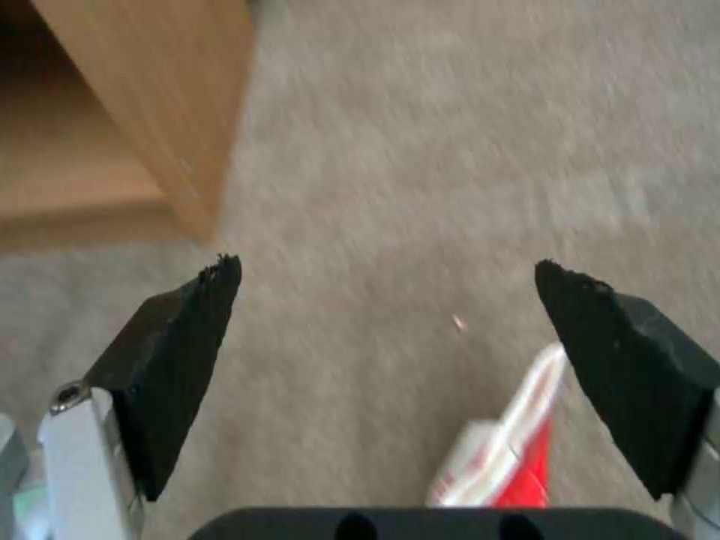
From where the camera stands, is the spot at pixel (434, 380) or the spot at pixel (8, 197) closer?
the spot at pixel (434, 380)
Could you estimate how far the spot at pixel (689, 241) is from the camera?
around 33.8 cm
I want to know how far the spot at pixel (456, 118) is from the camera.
around 43.9 cm
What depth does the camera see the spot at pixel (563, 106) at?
around 42.2 cm
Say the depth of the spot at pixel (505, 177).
around 39.6 cm
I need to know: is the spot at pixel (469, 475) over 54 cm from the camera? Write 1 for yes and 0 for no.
0
